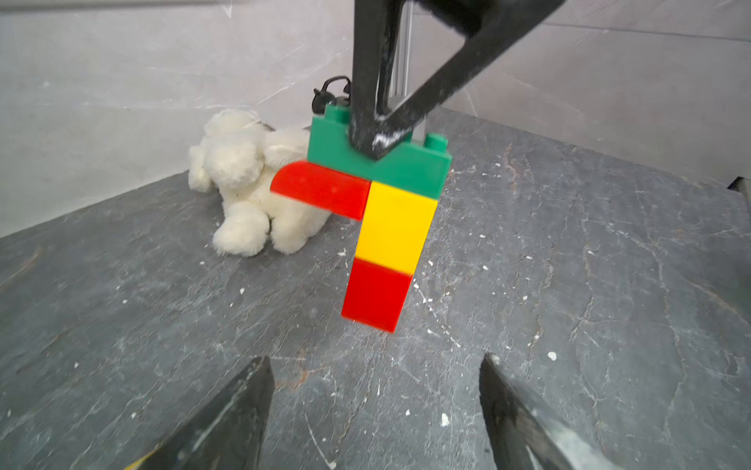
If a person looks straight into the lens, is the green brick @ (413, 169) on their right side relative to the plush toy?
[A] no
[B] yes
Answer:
[A] no
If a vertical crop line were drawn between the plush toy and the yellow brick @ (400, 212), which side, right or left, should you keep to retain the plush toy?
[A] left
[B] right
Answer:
[A] left
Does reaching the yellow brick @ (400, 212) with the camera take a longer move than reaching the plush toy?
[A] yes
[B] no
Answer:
[B] no
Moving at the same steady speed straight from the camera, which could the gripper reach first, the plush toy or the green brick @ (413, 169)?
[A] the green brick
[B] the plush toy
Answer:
[A] the green brick
